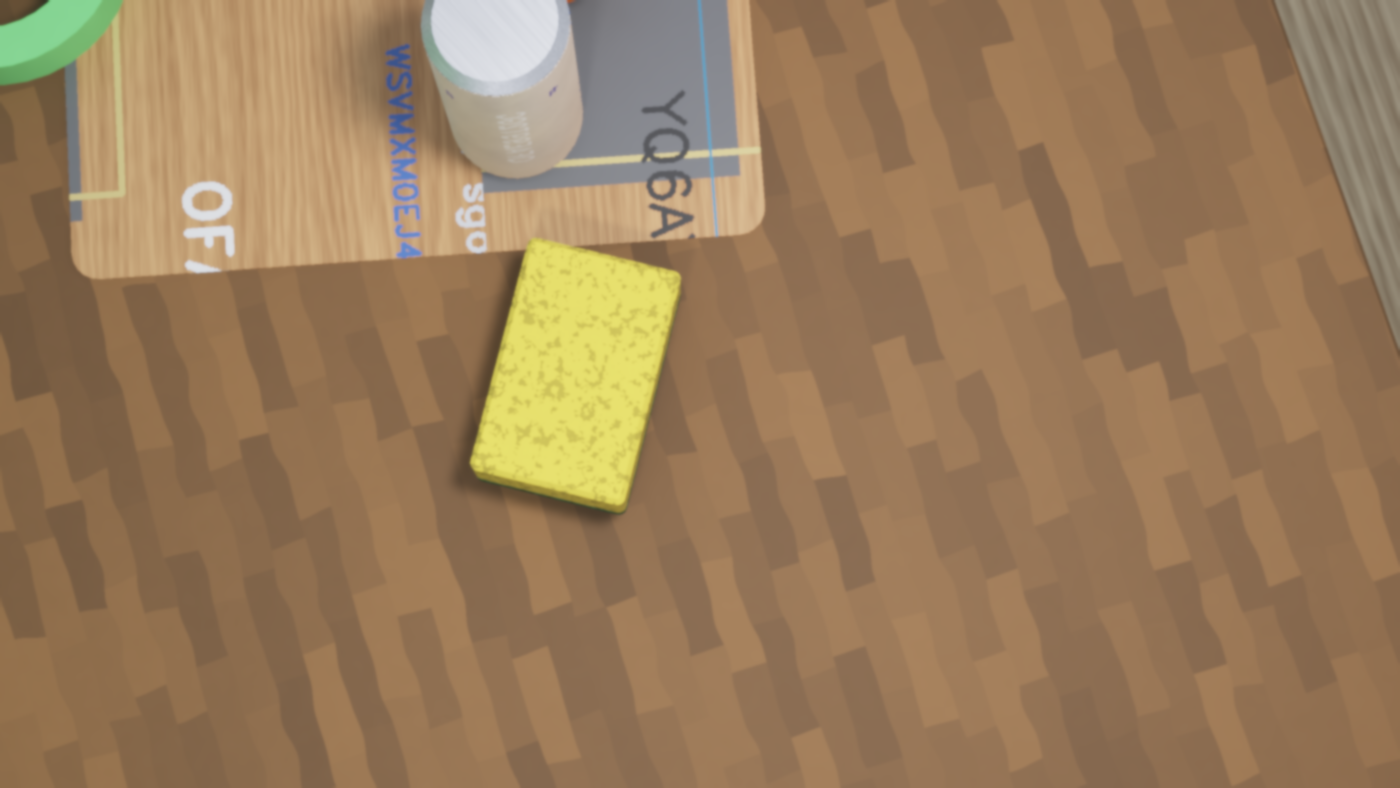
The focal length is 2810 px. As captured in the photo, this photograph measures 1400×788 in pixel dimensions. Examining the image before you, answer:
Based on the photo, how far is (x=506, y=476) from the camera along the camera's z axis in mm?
1073

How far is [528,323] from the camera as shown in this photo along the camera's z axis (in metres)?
1.080

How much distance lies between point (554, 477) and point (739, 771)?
5.35 inches

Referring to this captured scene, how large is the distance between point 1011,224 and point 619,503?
0.197m

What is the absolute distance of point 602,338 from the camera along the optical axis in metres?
1.080

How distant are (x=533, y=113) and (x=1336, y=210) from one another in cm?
33.1

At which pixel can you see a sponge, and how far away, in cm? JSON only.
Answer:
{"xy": [576, 376], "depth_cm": 107.7}

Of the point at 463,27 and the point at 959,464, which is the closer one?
the point at 463,27

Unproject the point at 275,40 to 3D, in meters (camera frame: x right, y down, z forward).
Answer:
(-0.171, -0.142, 1.134)

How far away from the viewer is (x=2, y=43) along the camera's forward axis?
110.8 centimetres

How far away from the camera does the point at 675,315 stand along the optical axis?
111.6 centimetres

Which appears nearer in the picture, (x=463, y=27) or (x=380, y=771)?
(x=463, y=27)

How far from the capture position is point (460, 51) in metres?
0.995

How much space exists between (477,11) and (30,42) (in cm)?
21.6

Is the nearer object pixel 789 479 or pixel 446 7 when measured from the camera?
pixel 446 7

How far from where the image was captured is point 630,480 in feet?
3.543

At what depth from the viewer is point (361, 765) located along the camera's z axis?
3.575 feet

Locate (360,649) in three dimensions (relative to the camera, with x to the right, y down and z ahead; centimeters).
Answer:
(-13.2, 10.0, 109.7)
